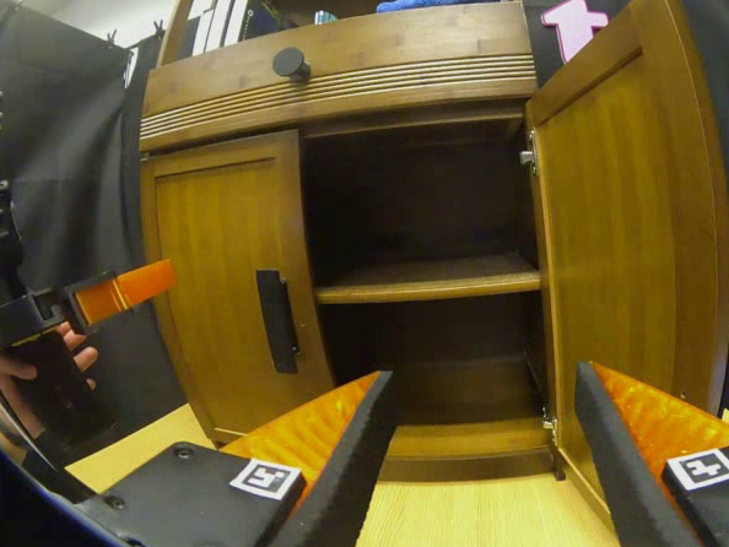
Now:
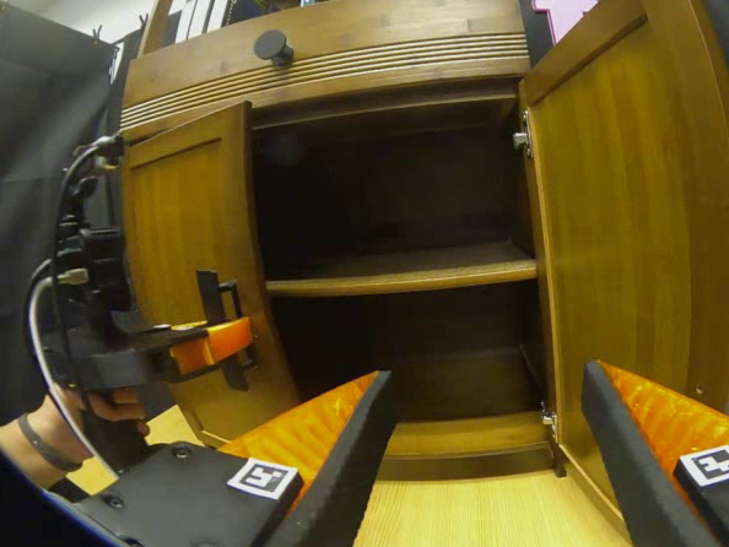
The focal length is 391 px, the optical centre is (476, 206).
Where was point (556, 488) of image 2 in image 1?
[555, 491]
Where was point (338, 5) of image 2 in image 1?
[352, 24]
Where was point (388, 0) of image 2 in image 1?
[401, 20]
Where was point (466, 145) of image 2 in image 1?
[477, 159]
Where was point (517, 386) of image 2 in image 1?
[521, 392]
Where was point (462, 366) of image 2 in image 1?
[468, 372]
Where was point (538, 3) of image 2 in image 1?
[547, 17]
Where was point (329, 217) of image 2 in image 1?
[341, 226]
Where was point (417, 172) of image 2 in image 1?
[428, 183]
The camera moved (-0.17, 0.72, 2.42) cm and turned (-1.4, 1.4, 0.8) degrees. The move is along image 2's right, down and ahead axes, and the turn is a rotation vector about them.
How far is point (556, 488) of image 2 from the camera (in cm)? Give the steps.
Same point in image 1: (555, 491)
Lens distortion: too large to triangulate
Estimated depth ≈ 43.2 cm
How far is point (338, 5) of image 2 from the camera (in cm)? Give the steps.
Same point in image 1: (352, 24)
Lens distortion: too large to triangulate
Estimated depth ≈ 42.4 cm
